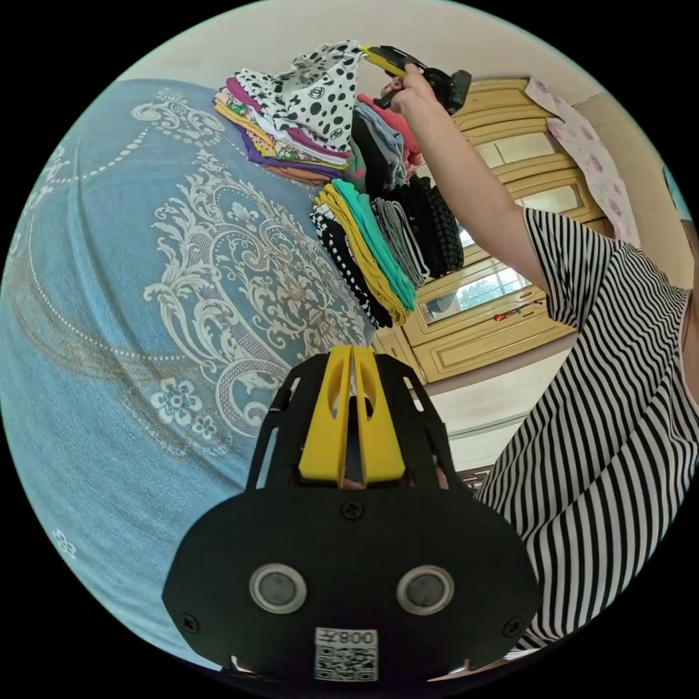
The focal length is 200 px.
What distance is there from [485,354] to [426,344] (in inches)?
23.39

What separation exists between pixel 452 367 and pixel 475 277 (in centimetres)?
88.3

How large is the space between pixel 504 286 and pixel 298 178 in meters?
1.657

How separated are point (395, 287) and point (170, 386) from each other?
0.564 meters

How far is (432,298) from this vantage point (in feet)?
5.241

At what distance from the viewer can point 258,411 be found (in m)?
0.217

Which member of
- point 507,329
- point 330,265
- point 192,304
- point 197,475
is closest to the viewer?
point 197,475

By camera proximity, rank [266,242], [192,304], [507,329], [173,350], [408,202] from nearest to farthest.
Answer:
[173,350]
[192,304]
[266,242]
[408,202]
[507,329]

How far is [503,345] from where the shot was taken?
5.248 feet

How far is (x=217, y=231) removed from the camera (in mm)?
247

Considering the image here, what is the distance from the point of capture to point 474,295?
1.484 metres

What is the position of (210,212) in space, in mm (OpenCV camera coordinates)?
(-235, -237, 243)

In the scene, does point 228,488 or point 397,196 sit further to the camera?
point 397,196

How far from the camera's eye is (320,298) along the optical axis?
1.441ft

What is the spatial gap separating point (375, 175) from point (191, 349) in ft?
3.843

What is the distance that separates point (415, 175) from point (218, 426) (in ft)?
4.295

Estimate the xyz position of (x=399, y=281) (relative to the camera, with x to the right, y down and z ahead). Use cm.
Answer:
(14.0, -21.6, 56.8)

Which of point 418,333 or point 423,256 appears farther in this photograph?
point 418,333

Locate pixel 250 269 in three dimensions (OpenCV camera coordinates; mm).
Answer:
(-167, -141, 298)

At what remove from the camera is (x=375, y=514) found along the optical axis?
0.046 m

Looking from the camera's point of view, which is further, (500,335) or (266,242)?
(500,335)

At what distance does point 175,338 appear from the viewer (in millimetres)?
168

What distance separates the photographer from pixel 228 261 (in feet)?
0.833
